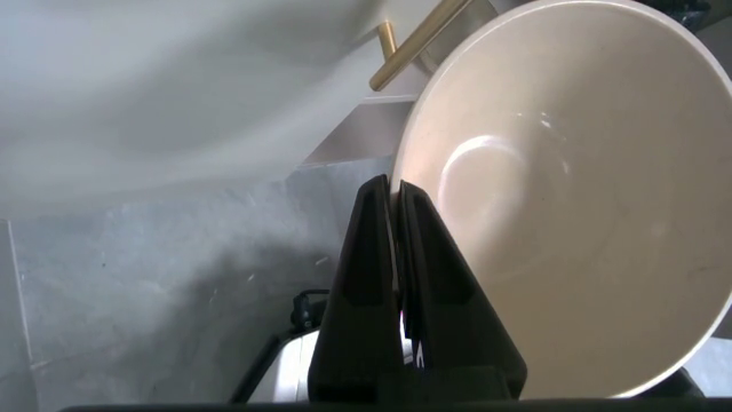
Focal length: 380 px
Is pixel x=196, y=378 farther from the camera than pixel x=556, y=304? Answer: Yep.
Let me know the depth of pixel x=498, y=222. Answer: Somewhere near 19.7 centimeters.
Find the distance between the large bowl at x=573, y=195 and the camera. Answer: The depth is 19.5 centimeters.
